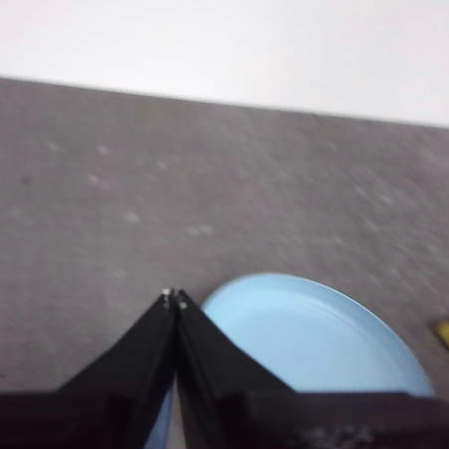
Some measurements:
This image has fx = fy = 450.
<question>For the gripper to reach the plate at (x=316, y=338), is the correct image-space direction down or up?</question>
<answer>down</answer>
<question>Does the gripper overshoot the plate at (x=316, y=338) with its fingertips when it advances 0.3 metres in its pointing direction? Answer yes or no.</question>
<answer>Yes.</answer>
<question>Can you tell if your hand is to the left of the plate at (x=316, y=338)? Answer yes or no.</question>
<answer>Yes.</answer>
